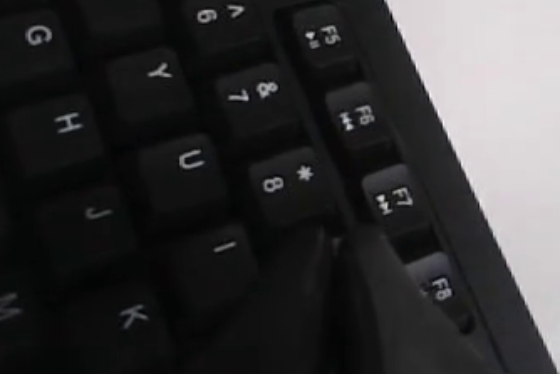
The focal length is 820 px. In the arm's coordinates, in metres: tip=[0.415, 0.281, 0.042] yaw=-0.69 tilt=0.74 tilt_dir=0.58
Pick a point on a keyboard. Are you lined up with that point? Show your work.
Keyboard: at (99, 56)
Where the gripper would land if lowered vertically: (279, 342)
Offset right in the image ~ -0.037 m
Offset up in the image ~ 0.053 m
Image right, in the arm's axes = (cos(yaw), sin(yaw)) = (cos(-0.69), sin(-0.69)) = (0.771, -0.637)
Image up, in the arm's axes = (-sin(yaw), cos(yaw)) = (0.637, 0.771)
Move = offset right * image right + offset up * image up = -0.037 * (0.771, -0.637) + 0.053 * (0.637, 0.771) = (0.005, 0.064) m
Goal = tip + move = (0.415, 0.281) + (0.005, 0.064) = (0.420, 0.345) m
Length of the move = sqrt(0.005**2 + 0.064**2) = 0.064 m
Lined up (within 0.02 m)? 0.064 >= 0.02, so no
